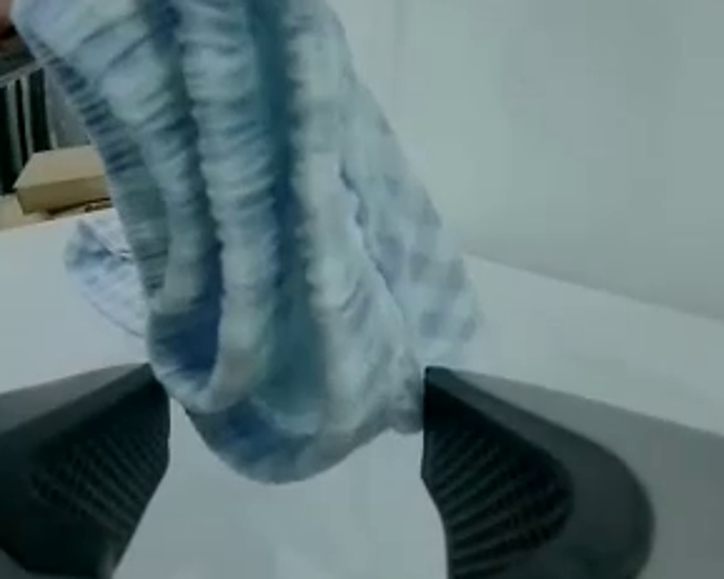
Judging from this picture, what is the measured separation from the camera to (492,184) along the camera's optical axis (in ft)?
1.495

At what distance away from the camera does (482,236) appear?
48.8 centimetres

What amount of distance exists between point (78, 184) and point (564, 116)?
68.2 centimetres

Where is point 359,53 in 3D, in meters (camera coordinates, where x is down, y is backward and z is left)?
(-0.317, -0.450, -0.005)

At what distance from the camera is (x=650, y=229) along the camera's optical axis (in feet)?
1.291

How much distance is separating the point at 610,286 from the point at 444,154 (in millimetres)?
262

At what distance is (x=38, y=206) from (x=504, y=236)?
2.214 ft

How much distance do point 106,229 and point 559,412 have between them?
0.374m

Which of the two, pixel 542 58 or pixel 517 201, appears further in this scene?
pixel 517 201

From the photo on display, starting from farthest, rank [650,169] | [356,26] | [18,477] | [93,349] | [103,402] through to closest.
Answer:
[356,26], [650,169], [93,349], [103,402], [18,477]

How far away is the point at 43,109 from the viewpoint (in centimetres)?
141.2

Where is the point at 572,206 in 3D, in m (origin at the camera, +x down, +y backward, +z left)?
(-0.087, -0.425, -0.252)

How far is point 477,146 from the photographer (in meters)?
0.445

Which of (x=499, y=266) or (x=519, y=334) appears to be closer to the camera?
(x=519, y=334)

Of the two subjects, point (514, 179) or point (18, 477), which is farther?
point (514, 179)

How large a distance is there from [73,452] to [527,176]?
0.482m

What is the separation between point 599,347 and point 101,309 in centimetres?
40.4

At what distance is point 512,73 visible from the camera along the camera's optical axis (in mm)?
392

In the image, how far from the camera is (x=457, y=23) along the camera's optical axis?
1.277 feet

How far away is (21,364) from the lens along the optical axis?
19.8 cm

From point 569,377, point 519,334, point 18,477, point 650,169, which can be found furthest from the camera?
point 650,169

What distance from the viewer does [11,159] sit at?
1.779 m

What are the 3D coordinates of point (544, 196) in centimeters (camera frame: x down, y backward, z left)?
(-10.2, -43.4, -22.2)
